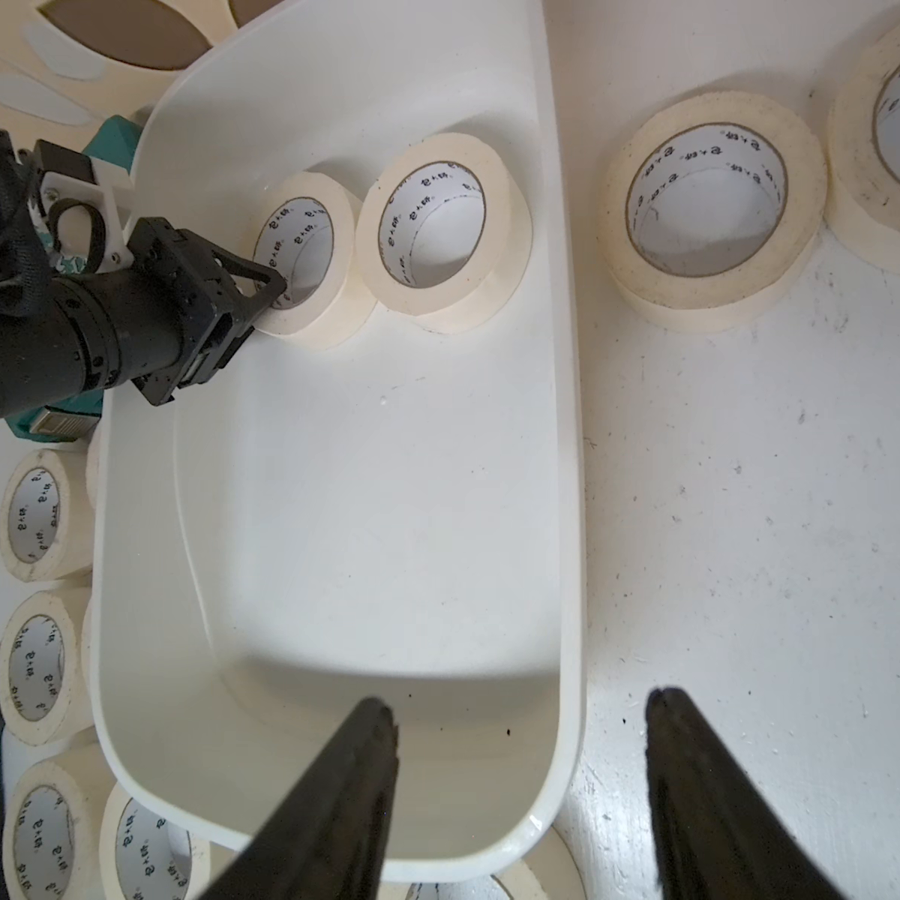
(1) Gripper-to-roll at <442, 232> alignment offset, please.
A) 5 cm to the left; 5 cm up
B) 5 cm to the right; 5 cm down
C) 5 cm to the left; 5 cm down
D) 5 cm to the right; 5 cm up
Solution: A)
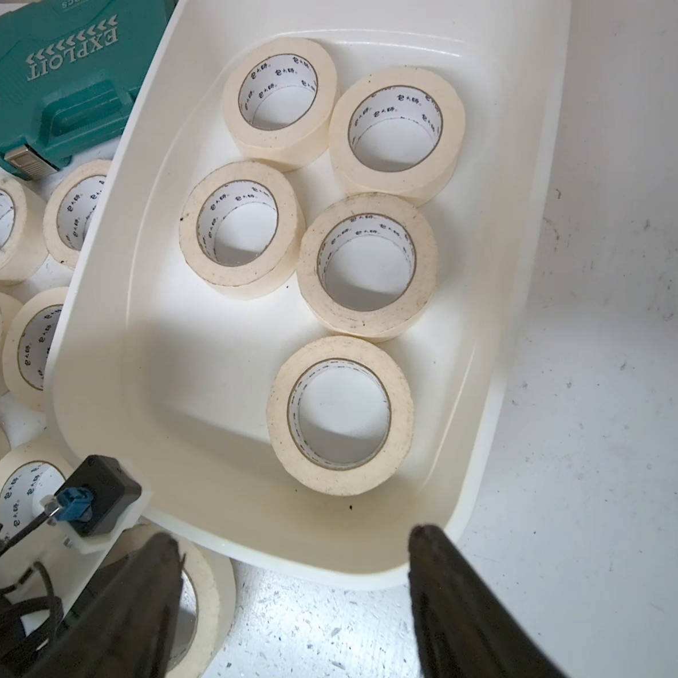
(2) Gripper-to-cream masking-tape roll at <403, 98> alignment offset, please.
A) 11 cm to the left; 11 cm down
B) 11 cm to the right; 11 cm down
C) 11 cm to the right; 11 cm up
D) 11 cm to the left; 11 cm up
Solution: C)
